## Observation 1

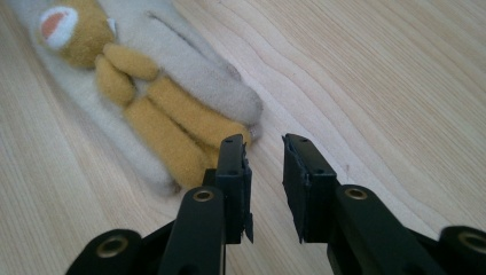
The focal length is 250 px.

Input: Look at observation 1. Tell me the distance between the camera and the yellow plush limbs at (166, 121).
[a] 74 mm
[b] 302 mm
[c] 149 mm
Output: c
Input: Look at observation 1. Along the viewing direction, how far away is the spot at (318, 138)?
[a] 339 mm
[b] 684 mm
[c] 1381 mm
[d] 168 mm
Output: d
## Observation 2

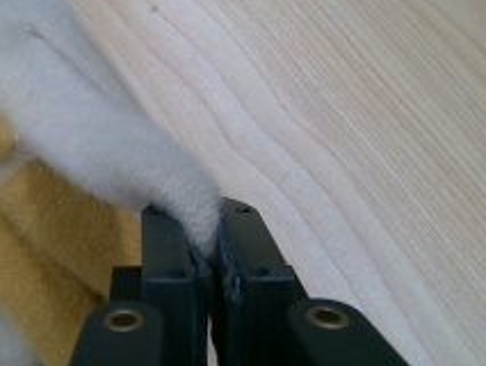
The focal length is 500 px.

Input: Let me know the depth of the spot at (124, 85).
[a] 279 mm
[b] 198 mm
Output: b
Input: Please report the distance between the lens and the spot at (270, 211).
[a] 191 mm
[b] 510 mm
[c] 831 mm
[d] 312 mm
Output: a
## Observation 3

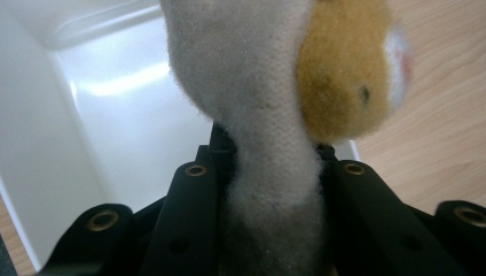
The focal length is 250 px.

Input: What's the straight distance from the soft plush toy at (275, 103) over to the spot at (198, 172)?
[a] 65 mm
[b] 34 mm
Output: b
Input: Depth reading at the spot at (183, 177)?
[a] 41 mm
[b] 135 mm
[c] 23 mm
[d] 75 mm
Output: d
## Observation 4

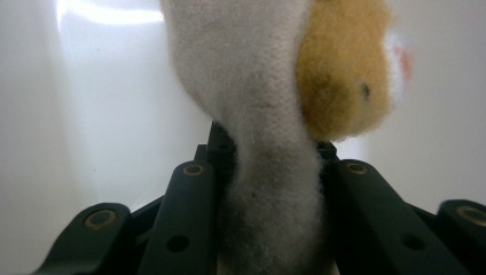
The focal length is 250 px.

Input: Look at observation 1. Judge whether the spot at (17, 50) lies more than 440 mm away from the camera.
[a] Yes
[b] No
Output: b
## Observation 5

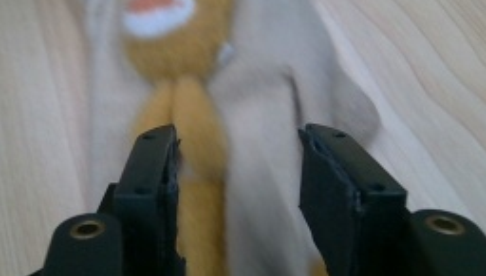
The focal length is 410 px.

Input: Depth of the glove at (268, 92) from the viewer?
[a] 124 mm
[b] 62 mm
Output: a
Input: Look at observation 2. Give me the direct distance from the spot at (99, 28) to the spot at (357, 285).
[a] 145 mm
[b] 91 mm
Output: a
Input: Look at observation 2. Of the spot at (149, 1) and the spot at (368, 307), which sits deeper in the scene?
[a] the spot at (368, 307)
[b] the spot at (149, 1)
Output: b
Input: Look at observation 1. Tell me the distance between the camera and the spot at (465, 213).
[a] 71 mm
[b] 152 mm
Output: b
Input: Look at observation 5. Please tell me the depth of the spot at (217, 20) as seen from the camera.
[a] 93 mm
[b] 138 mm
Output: b
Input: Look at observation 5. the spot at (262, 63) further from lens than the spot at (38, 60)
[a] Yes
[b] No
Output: b
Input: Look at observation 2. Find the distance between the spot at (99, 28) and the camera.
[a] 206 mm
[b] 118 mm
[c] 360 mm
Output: a
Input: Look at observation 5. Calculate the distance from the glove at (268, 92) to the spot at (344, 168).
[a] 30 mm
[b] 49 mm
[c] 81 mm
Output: b
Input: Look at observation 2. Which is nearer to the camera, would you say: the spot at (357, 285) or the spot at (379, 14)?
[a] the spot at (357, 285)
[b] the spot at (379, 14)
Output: a
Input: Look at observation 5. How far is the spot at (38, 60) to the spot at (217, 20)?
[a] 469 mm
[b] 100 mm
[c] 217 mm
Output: b
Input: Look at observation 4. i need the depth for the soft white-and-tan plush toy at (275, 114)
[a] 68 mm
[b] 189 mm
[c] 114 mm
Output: a
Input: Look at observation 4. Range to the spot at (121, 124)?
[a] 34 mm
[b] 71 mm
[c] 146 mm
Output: c
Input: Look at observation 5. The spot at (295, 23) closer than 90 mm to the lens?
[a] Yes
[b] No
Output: b
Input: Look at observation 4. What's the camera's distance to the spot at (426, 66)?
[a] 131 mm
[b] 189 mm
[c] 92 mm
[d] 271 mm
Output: b
